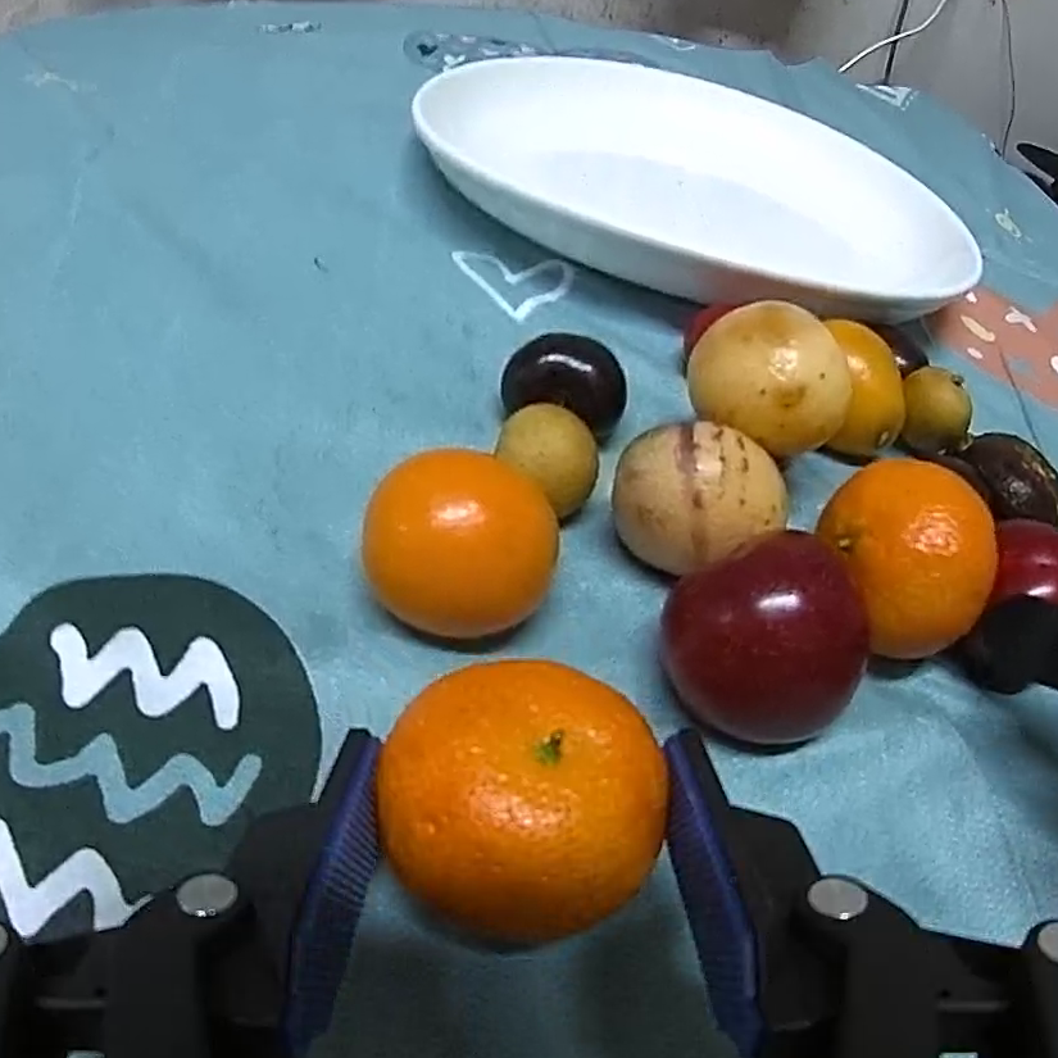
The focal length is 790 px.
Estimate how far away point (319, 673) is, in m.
0.147
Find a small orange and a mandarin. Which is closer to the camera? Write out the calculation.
Small orange: at (459, 544), depth: about 14.2 cm
Mandarin: at (521, 849), depth: about 9.8 cm
Comparison: 9.8 < 14.2
Closer to the camera: mandarin
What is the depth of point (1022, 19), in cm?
90.7
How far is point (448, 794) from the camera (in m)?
0.101
